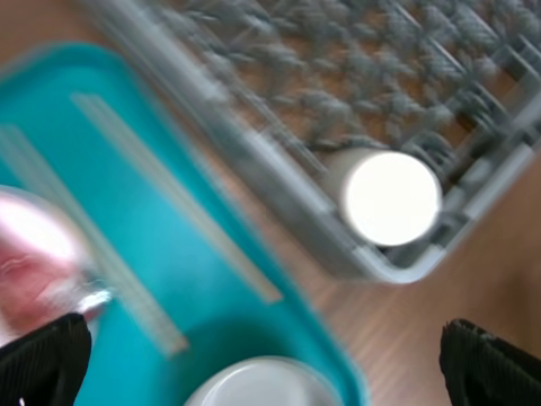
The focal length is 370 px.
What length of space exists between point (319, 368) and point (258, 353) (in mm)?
52

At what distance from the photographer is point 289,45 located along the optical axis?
330 millimetres

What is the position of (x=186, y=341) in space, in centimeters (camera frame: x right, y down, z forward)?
(-6.7, 11.0, 29.0)

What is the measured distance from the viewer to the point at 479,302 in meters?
0.323

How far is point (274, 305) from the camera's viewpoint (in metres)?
0.302

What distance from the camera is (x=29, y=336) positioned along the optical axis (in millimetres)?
75

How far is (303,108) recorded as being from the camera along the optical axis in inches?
12.83

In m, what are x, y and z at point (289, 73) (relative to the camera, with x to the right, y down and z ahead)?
(0.017, -0.115, 0.328)

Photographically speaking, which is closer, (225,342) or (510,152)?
(510,152)

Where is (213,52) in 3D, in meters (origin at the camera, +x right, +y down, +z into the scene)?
(-0.050, -0.133, 0.322)

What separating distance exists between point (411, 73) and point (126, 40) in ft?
0.797

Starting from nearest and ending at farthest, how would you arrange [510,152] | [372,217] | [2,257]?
[372,217], [510,152], [2,257]

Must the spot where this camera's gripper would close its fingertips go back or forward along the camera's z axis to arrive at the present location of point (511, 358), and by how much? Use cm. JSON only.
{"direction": "back", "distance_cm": 2.4}

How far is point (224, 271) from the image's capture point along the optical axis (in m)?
0.302

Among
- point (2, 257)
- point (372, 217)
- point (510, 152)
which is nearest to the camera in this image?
point (372, 217)

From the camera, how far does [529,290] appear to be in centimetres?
32.9

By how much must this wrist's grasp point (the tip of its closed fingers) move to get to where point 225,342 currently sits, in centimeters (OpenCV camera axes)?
(-3.4, 7.8, 19.9)

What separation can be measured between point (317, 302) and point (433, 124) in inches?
7.35

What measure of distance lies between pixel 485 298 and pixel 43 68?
1.415 feet

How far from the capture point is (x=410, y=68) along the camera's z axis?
1.082ft

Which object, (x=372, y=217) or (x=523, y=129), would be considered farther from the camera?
(x=523, y=129)

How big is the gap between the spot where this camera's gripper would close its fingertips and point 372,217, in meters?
0.139

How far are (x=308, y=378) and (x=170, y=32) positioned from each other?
0.996ft

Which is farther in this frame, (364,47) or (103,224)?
(364,47)

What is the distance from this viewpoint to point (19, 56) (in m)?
0.314

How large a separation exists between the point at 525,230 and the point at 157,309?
1.102 feet

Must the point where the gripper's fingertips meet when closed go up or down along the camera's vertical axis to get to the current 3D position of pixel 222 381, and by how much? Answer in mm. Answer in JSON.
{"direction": "down", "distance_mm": 98}
